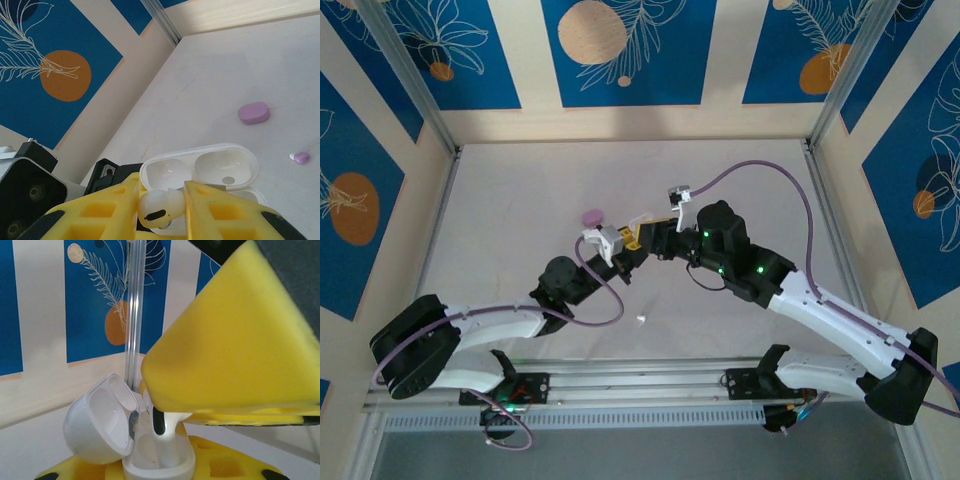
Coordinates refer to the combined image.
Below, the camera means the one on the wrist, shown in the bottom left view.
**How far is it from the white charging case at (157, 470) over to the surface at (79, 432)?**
0.9 in

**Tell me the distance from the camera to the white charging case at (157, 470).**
2.2 in

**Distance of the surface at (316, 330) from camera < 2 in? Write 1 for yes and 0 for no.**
1

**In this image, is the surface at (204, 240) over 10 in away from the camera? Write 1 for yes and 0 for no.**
0

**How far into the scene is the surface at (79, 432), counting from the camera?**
2.1 in

